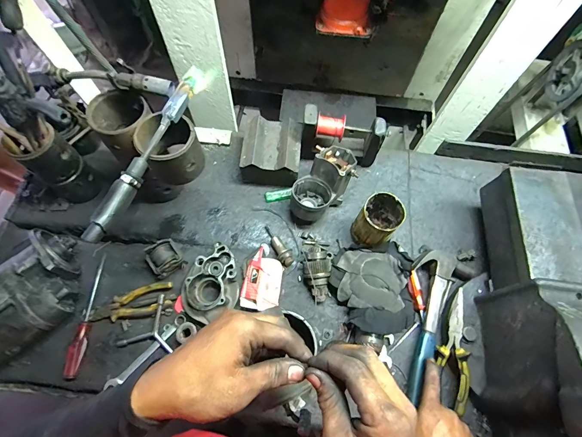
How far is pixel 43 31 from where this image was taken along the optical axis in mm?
494

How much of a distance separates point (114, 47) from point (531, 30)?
86.01 inches

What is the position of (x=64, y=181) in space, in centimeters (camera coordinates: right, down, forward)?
(-43.1, -7.0, 59.3)

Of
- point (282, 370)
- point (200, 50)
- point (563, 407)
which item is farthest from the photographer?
point (200, 50)

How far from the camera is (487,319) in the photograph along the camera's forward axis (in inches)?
21.31

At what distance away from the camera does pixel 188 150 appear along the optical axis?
1.517 feet

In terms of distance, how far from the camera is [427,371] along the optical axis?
502 millimetres

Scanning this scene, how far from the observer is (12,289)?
526 millimetres

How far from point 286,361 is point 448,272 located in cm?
43.4

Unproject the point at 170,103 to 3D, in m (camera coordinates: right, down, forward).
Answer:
(-0.178, -0.169, 0.458)

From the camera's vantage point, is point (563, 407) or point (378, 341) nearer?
point (563, 407)

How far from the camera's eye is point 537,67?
909 millimetres

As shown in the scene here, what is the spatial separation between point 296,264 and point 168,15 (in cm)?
56.6

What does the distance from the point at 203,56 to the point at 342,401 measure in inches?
28.90

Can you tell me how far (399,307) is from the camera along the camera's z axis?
553 millimetres

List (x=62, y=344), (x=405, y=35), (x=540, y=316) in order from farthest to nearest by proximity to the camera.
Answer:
(x=405, y=35)
(x=62, y=344)
(x=540, y=316)

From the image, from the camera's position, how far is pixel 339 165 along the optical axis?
0.626m

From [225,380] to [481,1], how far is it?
103.7cm

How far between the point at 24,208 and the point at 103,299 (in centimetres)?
27.4

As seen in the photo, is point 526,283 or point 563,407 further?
point 526,283

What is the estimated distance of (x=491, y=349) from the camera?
0.516 meters

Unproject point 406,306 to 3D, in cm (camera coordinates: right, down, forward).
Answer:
(22.0, 16.8, 59.0)
